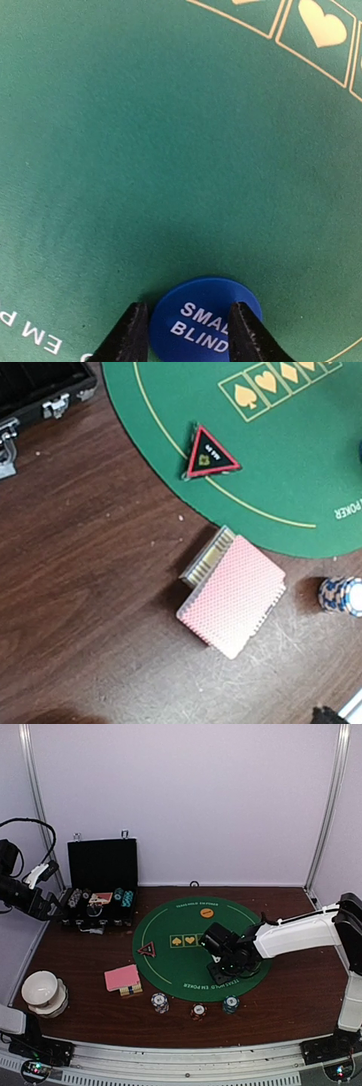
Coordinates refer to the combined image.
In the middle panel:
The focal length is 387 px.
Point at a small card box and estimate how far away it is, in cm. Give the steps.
Pixel: (207, 556)
Opposite edges: (187, 584), (231, 531)
Size in pixels = √((231 − 187)² + (584 − 531)²) = 69 px
Physical size ≈ 6.7 cm
Distance = focal length × physical size / size in pixels = 387 × 6.7 / 69 = 37.6 cm
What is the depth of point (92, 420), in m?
0.378
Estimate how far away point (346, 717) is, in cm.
37.8
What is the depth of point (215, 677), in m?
0.356
